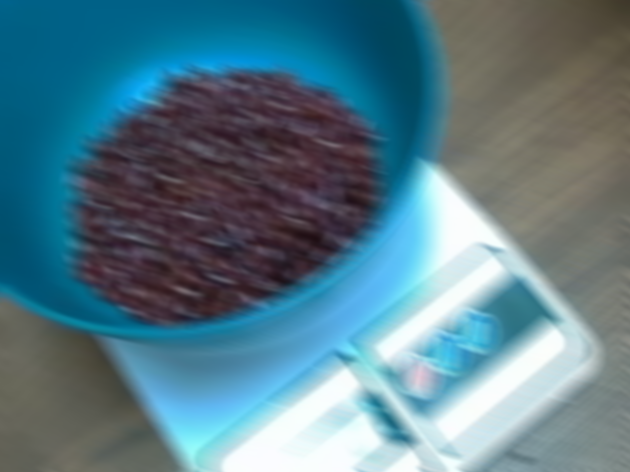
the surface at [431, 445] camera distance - 27 cm
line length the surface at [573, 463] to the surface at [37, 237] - 22 cm
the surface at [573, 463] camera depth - 28 cm
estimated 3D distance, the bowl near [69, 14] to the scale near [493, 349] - 21 cm
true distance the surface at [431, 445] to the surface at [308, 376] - 5 cm
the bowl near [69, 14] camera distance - 29 cm
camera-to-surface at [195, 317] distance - 27 cm
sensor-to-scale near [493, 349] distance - 28 cm
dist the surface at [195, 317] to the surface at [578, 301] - 16 cm
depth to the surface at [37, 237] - 28 cm
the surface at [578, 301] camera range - 30 cm
